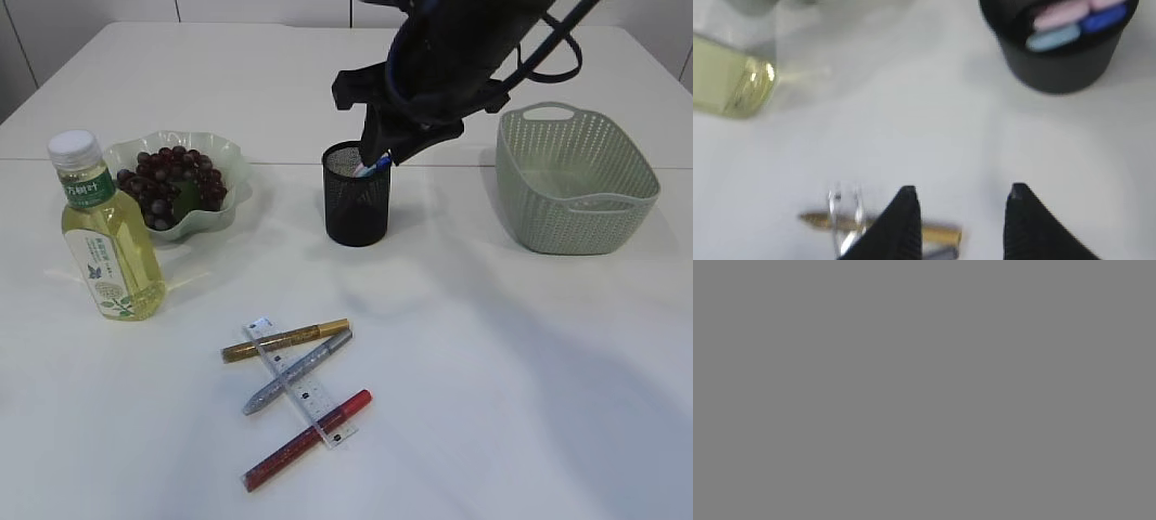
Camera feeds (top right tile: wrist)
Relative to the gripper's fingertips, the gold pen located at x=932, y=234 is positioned 0.7 inches to the left, 5.2 inches down and 5.3 inches forward.
